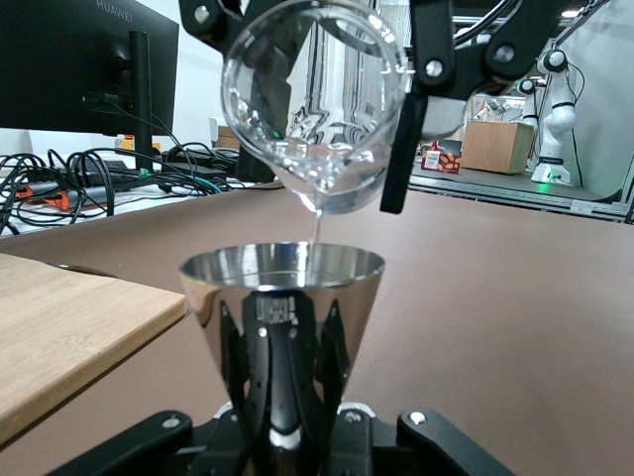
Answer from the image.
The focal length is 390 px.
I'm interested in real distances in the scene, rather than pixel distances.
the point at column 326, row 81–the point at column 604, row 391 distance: 303 millimeters
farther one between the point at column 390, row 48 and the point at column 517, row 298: The point at column 517, row 298
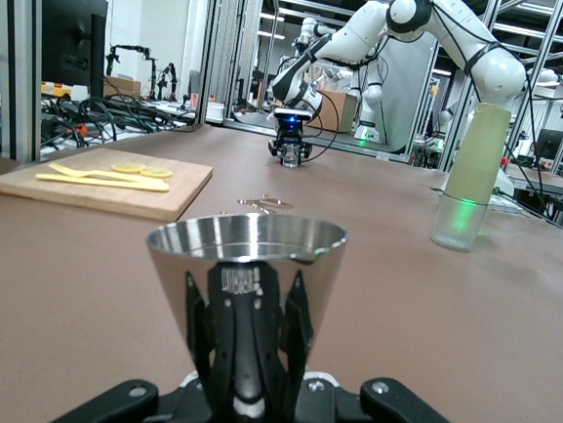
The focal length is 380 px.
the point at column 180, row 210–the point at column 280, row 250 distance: 413 millimeters
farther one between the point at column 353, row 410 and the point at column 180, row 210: The point at column 180, row 210
